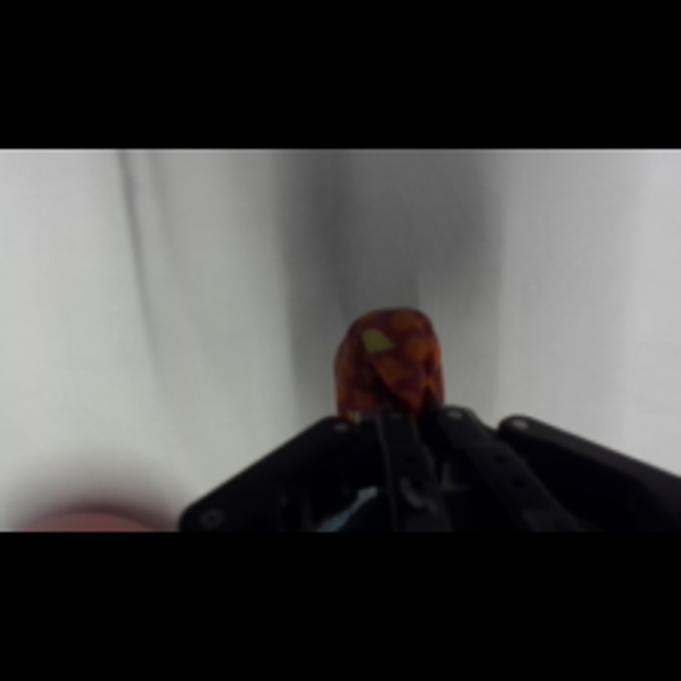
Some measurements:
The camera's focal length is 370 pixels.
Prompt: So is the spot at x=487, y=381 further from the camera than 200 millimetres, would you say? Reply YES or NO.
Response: YES

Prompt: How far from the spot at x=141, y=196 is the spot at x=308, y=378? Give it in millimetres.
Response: 154 millimetres

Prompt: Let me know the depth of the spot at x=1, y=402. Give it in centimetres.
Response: 25.0 centimetres

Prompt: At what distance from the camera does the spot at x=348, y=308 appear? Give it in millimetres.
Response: 240 millimetres

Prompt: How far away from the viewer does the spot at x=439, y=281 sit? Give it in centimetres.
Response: 23.8 centimetres

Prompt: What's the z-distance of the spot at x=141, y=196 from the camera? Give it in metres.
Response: 0.224 metres

